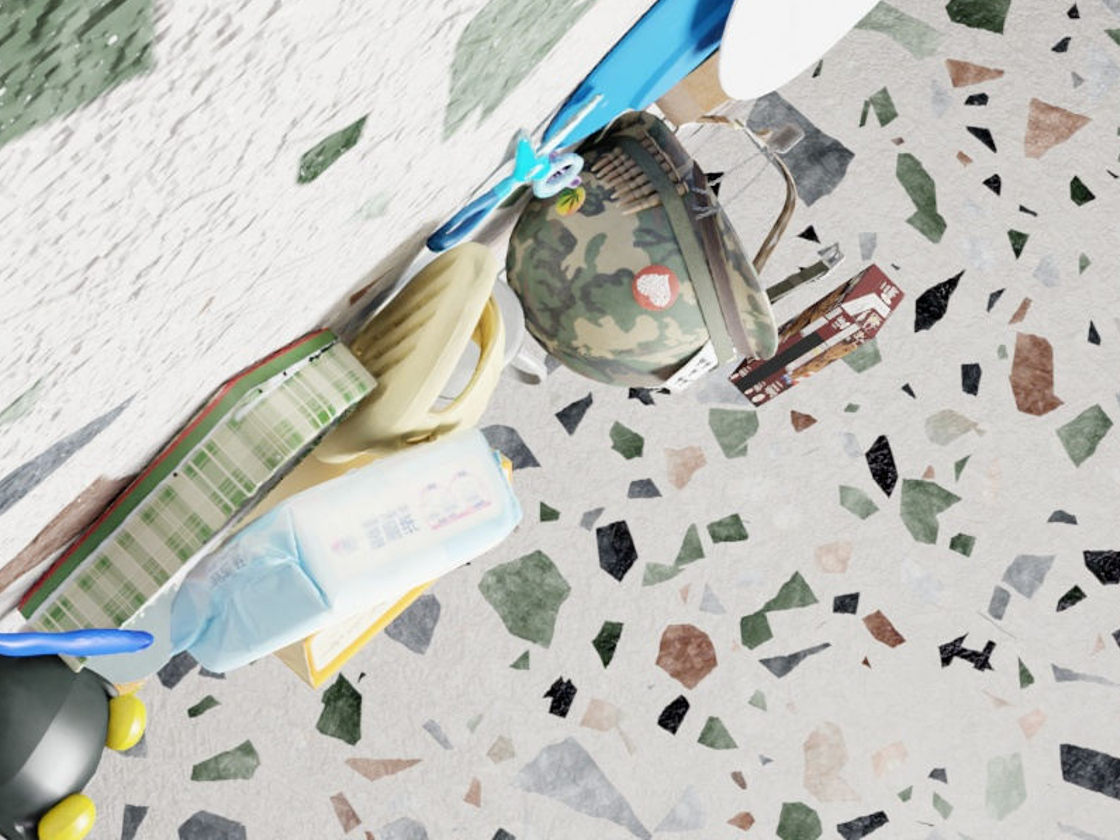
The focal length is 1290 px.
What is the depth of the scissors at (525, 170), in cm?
70.6
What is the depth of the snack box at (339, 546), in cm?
88.7
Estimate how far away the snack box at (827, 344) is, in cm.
93.7
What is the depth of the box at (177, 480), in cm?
68.1
